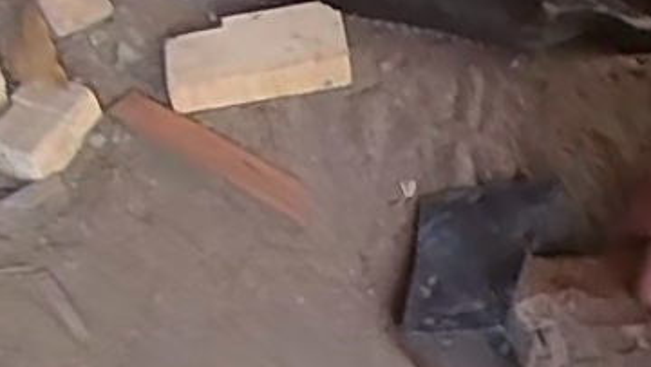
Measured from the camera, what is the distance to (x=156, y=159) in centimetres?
59.4

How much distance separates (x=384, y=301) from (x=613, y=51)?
212mm

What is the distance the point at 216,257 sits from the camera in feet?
1.838

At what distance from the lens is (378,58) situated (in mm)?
636

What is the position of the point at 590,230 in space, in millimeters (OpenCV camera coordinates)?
(124, 22, 500)

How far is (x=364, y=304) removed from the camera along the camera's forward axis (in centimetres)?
53.5

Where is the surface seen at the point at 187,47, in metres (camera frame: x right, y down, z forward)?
(-0.080, -0.079, 0.619)

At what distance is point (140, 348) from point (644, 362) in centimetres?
24.1

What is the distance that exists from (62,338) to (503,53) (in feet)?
0.957

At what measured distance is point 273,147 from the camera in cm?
60.3

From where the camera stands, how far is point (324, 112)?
0.619 meters

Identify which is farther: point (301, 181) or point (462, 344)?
point (301, 181)

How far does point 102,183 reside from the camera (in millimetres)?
586

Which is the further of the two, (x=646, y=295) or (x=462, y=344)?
(x=462, y=344)

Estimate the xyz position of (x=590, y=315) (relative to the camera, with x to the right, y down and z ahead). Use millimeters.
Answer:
(116, 58, 471)

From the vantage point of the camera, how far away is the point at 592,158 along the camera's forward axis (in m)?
0.584

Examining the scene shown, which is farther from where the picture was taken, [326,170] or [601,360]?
[326,170]

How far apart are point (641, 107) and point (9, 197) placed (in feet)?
1.162

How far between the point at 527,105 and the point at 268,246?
175 millimetres

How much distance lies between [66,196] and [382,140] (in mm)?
177

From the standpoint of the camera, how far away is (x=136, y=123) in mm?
610

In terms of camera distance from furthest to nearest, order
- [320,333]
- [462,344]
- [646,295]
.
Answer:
[320,333] > [462,344] > [646,295]

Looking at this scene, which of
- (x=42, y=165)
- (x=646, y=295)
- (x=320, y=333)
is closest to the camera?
(x=646, y=295)
